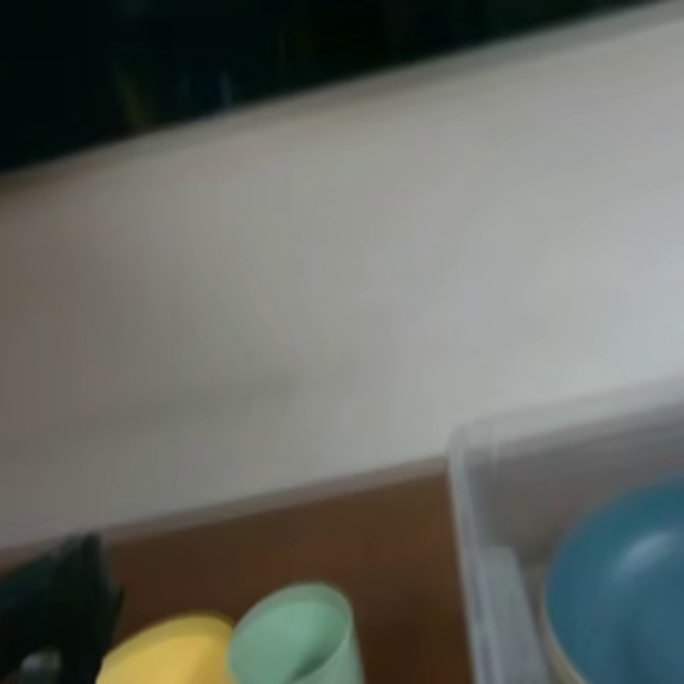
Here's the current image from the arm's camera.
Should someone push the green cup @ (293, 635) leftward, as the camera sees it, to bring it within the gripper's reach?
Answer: No
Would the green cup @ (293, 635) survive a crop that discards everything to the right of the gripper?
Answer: Yes
